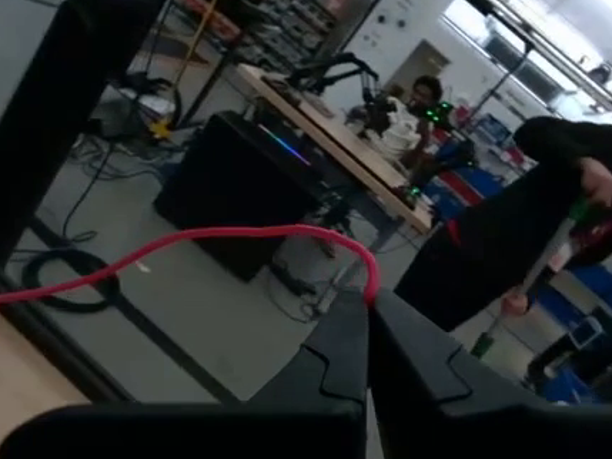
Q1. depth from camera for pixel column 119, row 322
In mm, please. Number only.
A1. 1573

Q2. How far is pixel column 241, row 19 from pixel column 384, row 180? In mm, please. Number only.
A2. 1203

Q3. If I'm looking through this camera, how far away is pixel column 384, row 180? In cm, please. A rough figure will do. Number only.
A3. 234

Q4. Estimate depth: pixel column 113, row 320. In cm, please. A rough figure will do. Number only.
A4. 157

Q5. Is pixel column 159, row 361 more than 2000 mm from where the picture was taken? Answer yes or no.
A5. no

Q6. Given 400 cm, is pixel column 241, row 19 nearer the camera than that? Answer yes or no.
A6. yes

